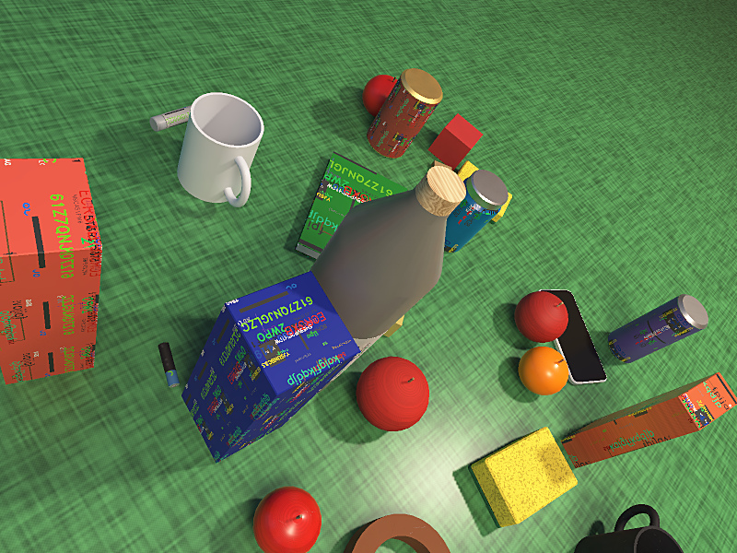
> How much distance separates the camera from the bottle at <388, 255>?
About 15 in.
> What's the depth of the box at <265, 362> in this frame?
About 14 in.
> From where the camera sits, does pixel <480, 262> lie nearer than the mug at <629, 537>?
No.
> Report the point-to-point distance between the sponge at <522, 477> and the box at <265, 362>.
About 15 in.
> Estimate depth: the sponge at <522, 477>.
About 24 in.
